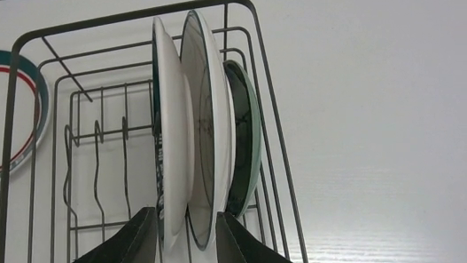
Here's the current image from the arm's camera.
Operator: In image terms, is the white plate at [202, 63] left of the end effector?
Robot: No.
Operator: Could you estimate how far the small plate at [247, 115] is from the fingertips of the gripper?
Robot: 14.5 cm.
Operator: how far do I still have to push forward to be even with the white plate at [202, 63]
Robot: 13.7 cm.
